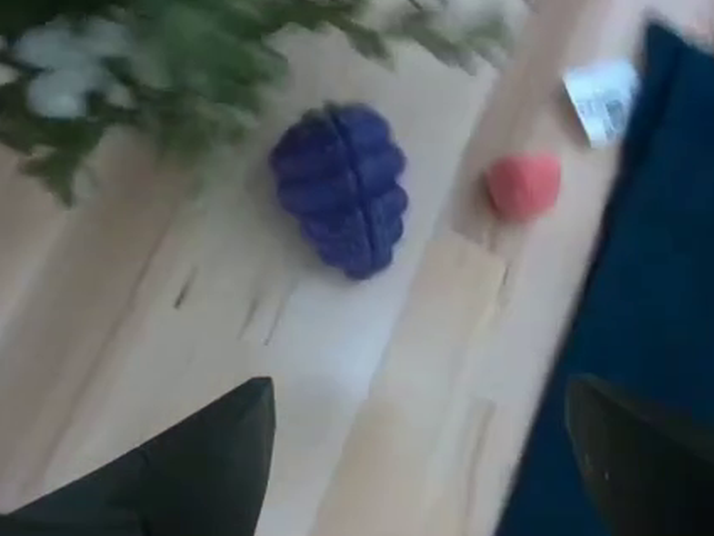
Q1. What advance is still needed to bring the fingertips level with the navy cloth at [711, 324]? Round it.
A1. Roughly 15 cm.

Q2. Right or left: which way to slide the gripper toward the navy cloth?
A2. Right!

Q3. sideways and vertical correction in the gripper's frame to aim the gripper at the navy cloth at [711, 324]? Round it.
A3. Right by 15 cm / down by 5 cm.

